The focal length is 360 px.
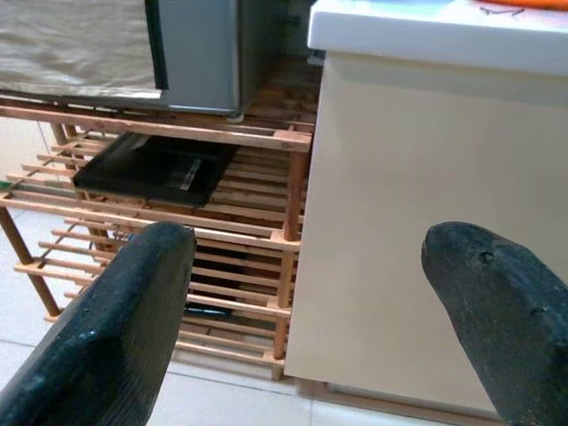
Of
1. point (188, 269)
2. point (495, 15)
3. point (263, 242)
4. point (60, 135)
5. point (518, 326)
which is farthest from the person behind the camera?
point (60, 135)

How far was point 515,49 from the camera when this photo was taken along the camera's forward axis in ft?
1.165

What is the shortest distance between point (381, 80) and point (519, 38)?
134mm

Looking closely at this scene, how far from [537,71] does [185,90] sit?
425mm

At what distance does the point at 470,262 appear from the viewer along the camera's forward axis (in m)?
0.079

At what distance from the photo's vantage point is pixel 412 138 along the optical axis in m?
0.436

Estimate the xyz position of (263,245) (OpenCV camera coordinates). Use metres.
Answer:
(-0.035, 0.063, 0.607)

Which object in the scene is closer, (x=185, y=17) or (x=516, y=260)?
(x=516, y=260)

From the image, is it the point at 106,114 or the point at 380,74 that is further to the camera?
the point at 106,114

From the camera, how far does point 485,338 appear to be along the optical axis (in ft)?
0.251

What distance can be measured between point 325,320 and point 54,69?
60.4 cm

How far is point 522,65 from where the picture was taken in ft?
1.197

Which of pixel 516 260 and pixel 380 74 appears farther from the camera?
pixel 380 74

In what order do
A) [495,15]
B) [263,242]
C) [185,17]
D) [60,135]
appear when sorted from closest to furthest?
[495,15]
[185,17]
[263,242]
[60,135]

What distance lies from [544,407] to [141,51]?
531 mm

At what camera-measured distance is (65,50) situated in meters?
0.479

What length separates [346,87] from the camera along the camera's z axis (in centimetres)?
41.1

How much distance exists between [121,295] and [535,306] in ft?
0.240

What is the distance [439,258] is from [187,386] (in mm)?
913

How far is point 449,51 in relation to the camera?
0.366 meters

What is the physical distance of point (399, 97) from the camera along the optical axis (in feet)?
1.342

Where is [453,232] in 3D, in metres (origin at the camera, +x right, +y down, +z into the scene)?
(0.042, 0.006, 0.088)

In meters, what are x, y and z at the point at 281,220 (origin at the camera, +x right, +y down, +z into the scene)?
(-0.003, 0.023, 0.653)
